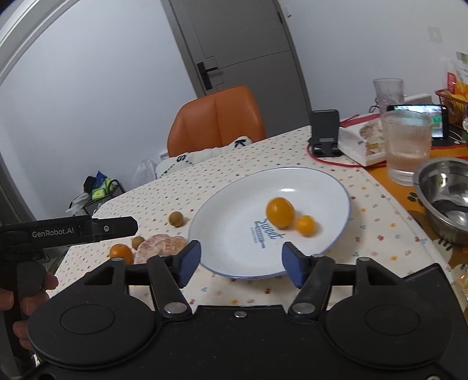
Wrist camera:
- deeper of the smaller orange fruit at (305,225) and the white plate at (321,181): white plate
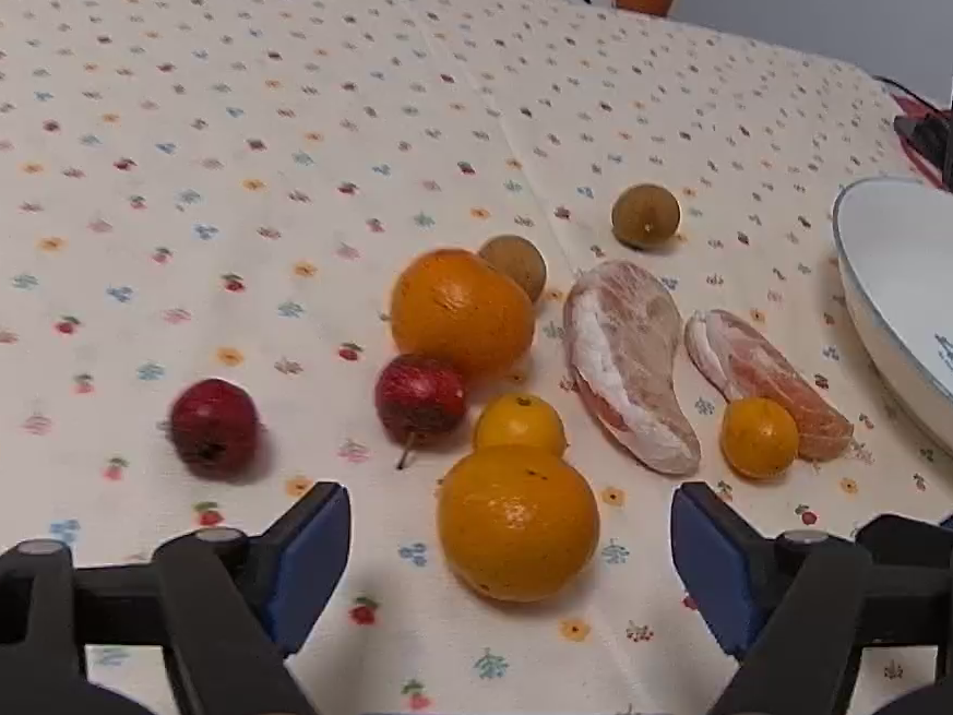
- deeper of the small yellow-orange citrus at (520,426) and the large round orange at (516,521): small yellow-orange citrus
